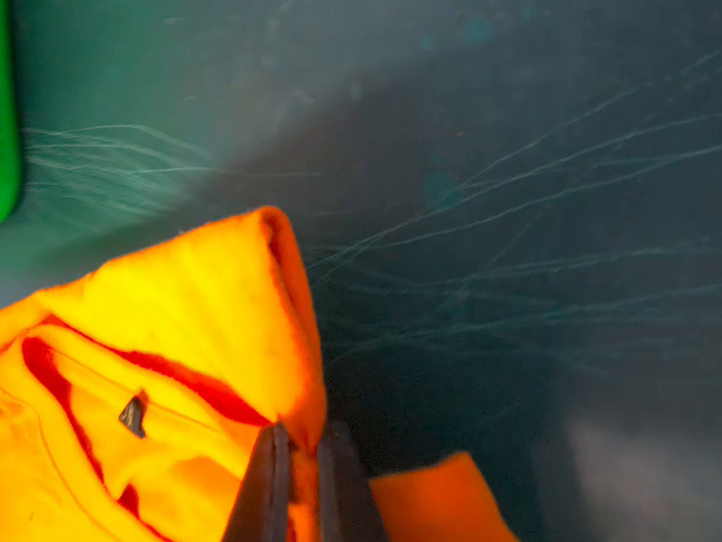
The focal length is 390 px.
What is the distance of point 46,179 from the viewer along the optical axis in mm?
197

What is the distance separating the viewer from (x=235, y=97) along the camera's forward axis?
15.0 centimetres

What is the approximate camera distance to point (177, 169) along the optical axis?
162mm

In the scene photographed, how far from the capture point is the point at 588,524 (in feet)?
0.421

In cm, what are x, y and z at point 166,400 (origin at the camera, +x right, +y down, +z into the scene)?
(-7.0, 4.3, 13.3)

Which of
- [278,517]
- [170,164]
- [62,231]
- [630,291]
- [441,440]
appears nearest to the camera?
[278,517]

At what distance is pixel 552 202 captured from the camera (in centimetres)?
12.2

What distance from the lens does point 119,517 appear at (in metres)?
0.146

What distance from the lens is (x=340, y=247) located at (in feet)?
0.467

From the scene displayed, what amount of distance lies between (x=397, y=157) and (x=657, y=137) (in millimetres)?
65

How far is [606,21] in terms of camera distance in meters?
0.113

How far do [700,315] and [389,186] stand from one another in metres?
0.083

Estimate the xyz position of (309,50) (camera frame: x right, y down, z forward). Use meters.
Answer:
(-0.019, -0.075, 0.138)

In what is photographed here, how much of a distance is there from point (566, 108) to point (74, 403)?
0.211m

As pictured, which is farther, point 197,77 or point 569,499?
point 197,77

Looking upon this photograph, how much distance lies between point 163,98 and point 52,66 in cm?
9.3

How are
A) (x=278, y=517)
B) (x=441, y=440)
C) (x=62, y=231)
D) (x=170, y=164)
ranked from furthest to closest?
(x=62, y=231) → (x=170, y=164) → (x=441, y=440) → (x=278, y=517)

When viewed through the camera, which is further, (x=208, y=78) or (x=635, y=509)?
(x=208, y=78)

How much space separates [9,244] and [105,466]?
0.164m

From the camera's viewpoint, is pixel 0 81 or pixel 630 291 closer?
pixel 630 291

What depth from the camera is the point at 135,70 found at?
166 mm

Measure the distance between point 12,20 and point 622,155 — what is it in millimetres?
312

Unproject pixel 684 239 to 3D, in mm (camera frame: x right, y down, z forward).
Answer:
(78, -8, 115)
